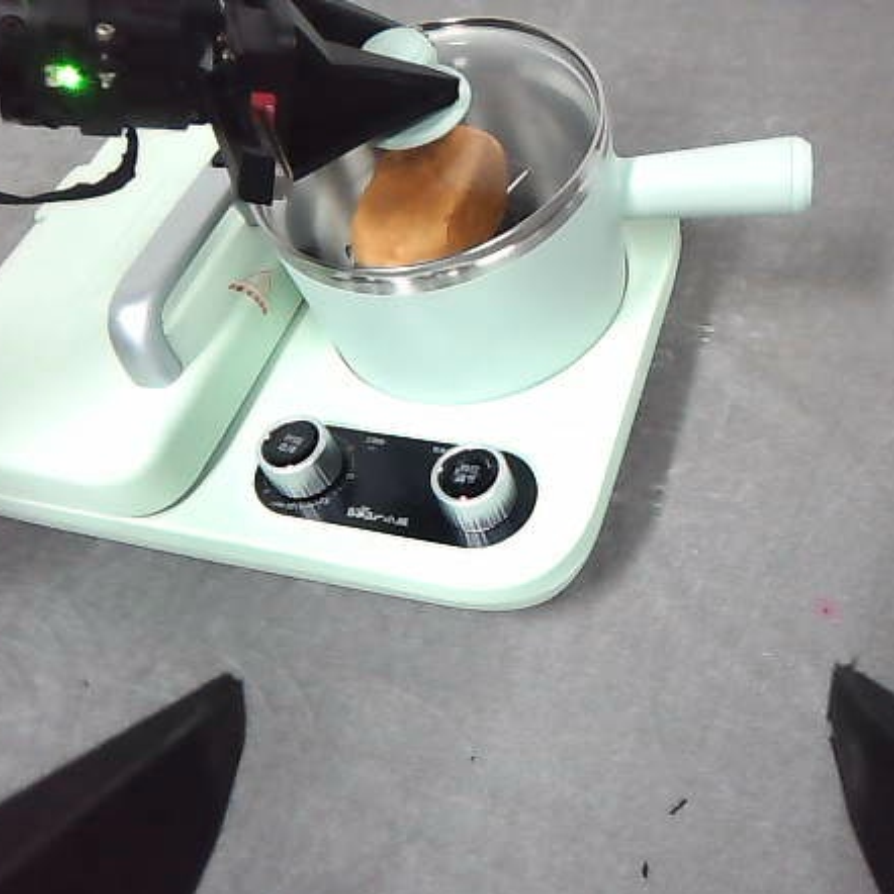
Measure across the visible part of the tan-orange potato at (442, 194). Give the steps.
Real span ≈ 7.8 cm
Edges: (350, 226), (509, 172)
Span in the image = √((509 − 350)² + (226 − 172)²) = 168 px
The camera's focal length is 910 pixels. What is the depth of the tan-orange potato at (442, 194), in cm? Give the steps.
Depth = focal length × real span ÷ span in the image = 910 × 7.8 ÷ 168 = 42.2 cm
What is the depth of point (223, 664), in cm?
43.4
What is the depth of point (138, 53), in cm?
32.1
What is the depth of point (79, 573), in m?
0.480
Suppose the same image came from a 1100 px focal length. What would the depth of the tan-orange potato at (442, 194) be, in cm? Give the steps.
Depth = focal length × real span ÷ span in the image = 1100 × 7.8 ÷ 168 = 51.1 cm
